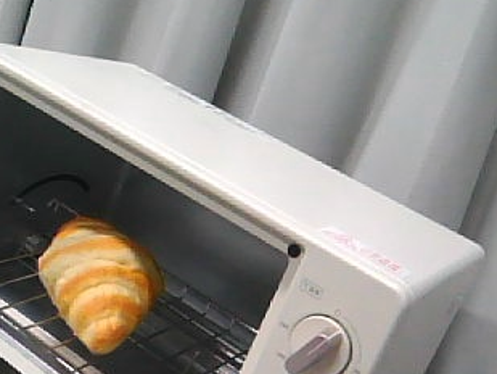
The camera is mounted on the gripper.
Camera distance of the oven at x=373, y=279? 428 millimetres
how far is the spot at x=184, y=324 from the oven at x=373, y=279 in real life 274 millimetres
how far is it the spot at x=36, y=158 to the spot at x=444, y=342 405 millimetres
The spot at x=184, y=324 vs the spot at x=125, y=131, which is nearer the lens? the spot at x=125, y=131
Say the depth of the spot at x=444, y=342. 735 millimetres
